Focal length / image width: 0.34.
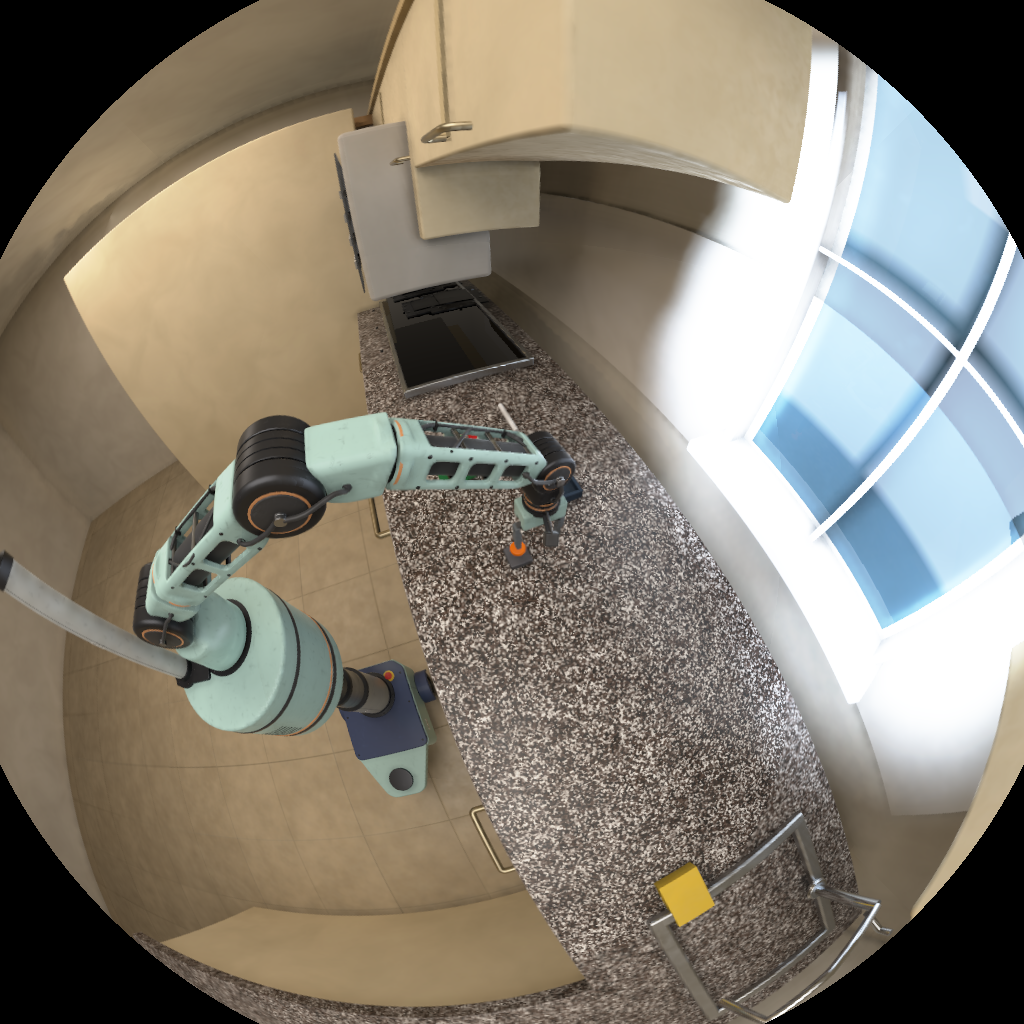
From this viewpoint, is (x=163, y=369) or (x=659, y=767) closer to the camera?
(x=659, y=767)

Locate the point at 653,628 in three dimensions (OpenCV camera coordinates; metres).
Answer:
(0.319, 0.263, 0.701)

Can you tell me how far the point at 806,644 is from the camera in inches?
27.29

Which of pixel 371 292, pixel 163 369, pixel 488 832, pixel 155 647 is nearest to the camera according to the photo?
pixel 155 647

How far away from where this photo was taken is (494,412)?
3.612 ft

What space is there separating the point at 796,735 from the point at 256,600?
127.7 centimetres

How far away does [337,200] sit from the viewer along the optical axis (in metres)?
1.10

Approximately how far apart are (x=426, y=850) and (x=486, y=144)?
2.17 meters

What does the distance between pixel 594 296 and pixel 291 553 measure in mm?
2147

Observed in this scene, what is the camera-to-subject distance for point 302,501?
296mm

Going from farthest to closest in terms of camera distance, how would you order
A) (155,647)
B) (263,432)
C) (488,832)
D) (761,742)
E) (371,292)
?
(488,832), (371,292), (761,742), (155,647), (263,432)

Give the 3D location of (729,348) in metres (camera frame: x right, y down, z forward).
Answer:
(0.557, -0.419, 0.690)

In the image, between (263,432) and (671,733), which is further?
(671,733)

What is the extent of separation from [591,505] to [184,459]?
286.4cm

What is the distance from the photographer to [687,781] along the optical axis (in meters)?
0.50

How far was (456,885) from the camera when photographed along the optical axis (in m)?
0.87

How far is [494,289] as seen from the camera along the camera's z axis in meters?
2.08

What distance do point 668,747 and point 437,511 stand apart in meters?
0.79

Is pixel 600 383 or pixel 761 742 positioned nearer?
pixel 761 742

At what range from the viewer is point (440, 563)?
2.640 ft

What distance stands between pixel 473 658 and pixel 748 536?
0.85 metres

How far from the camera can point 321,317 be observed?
5.293 feet

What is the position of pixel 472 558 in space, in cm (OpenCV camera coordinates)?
(-9.4, 11.1, 81.1)
